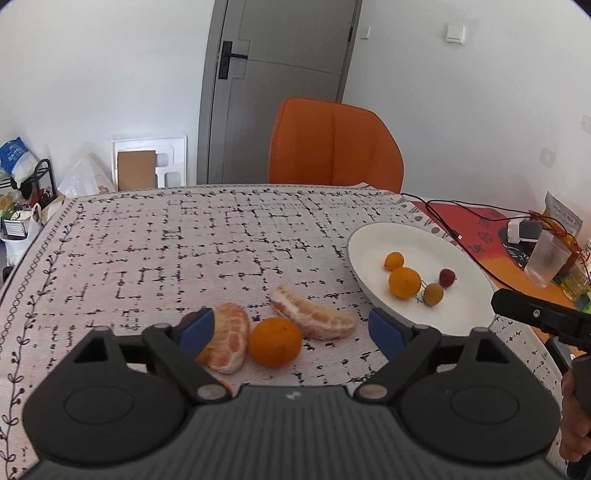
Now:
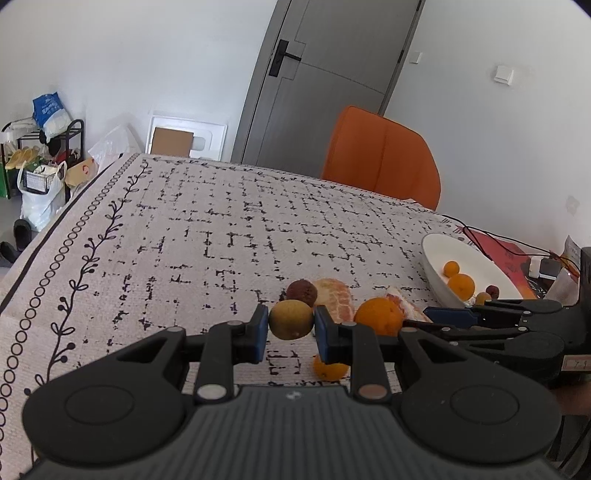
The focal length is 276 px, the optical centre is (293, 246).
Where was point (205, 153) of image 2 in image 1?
[170, 168]
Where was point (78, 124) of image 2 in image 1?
[45, 164]
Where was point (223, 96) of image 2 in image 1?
[177, 109]
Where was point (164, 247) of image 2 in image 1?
[85, 294]
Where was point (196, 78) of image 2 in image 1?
[148, 96]
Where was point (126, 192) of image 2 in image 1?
[61, 243]
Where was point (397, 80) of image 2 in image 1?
[350, 59]
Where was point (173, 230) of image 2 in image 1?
[94, 275]
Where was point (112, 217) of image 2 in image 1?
[48, 271]
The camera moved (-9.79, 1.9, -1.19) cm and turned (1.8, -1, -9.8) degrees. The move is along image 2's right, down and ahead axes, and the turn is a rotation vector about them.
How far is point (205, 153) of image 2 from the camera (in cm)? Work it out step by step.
Match in image 1: (170, 168)
Lens distortion: too large to triangulate
Depth: about 154.9 cm
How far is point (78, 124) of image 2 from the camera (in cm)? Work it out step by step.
Match in image 1: (45, 164)
Lens distortion: too large to triangulate
Depth: about 117.6 cm
